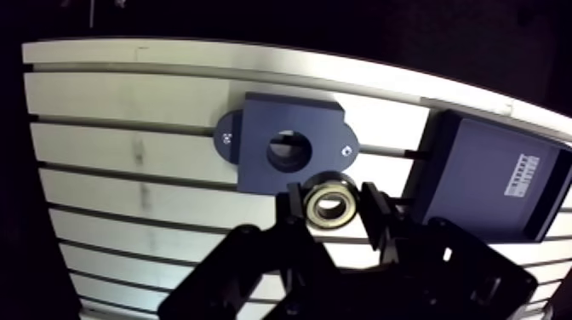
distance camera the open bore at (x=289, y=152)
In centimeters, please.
The camera sees the open bore at (x=289, y=152) at a depth of 26.3 cm.
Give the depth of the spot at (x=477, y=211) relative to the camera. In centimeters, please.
By my estimate, the spot at (x=477, y=211) is 30.1 cm from the camera.
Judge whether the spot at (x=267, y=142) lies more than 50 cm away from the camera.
Nope.
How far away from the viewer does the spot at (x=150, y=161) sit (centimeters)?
The depth at the spot at (x=150, y=161) is 27.5 cm.
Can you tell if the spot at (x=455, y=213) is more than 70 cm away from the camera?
Nope.
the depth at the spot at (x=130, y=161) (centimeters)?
The range from the camera to the spot at (x=130, y=161) is 27.4 cm.
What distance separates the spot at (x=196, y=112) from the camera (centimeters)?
The distance from the camera to the spot at (x=196, y=112) comes out to 25.7 cm.
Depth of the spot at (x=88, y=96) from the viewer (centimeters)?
The distance from the camera to the spot at (x=88, y=96) comes out to 24.7 cm.
